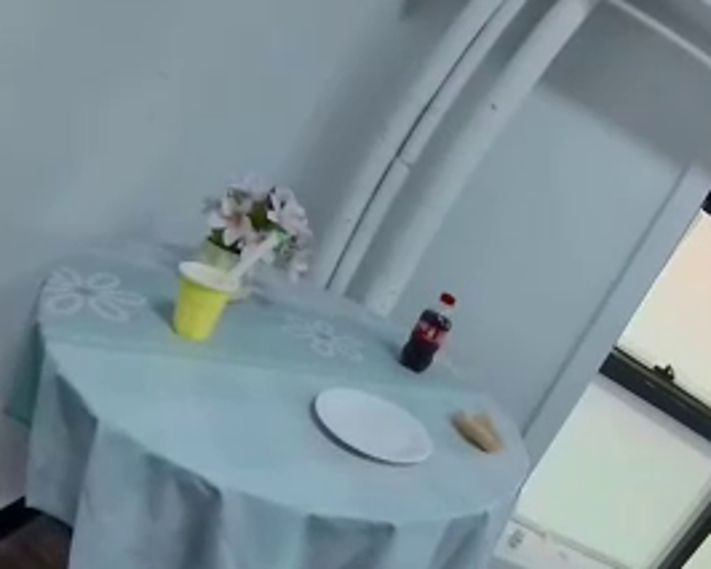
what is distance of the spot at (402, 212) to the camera approximately 109.5 centimeters
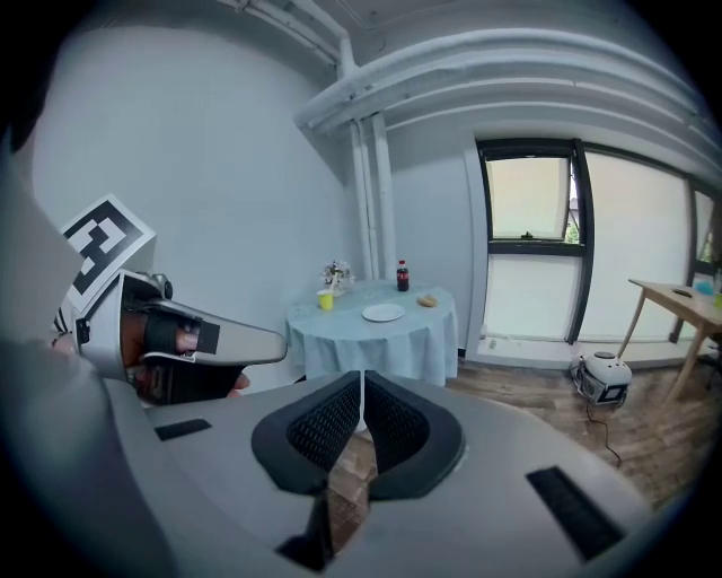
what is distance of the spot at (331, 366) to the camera approximately 53.0 centimeters
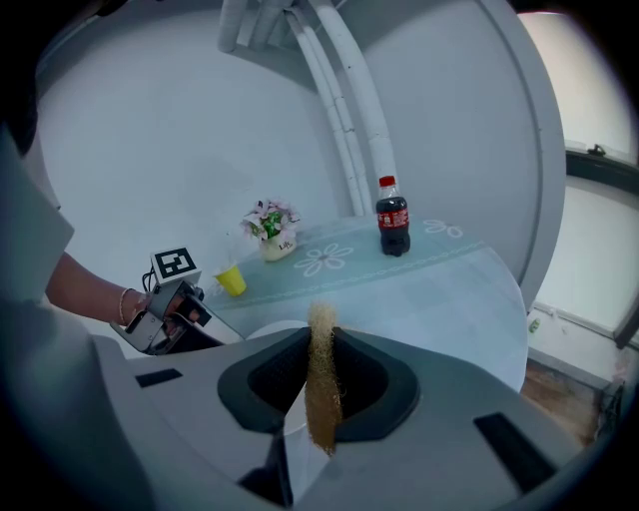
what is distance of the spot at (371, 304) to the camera approximately 21.6 centimeters
